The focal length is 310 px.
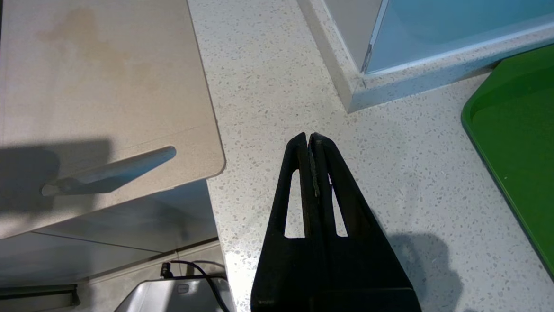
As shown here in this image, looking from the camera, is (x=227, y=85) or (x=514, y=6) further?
(x=227, y=85)

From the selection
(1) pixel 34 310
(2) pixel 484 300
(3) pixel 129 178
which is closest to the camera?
(2) pixel 484 300

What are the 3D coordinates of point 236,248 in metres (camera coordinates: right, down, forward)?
(-0.039, 0.089, 0.294)

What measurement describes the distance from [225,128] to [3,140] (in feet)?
0.858

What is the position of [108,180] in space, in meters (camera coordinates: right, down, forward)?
(-0.183, 0.027, 0.330)

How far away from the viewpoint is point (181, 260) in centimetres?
107.6

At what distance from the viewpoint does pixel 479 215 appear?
0.932 feet

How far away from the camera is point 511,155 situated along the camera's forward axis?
0.302 m

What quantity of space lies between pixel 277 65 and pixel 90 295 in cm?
115.2

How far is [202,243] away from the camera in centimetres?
109.1

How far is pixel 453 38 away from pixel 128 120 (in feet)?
1.159

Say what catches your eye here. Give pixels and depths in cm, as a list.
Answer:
- board [97, 77]: 37.0 cm
- green tray [537, 147]: 30.2 cm

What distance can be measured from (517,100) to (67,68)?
1.729 feet

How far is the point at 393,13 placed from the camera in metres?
0.231

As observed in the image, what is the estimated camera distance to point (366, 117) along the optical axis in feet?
1.076

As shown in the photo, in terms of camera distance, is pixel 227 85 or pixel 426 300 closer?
pixel 426 300

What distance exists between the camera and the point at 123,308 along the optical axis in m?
0.939

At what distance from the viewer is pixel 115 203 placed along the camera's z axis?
12.67 inches
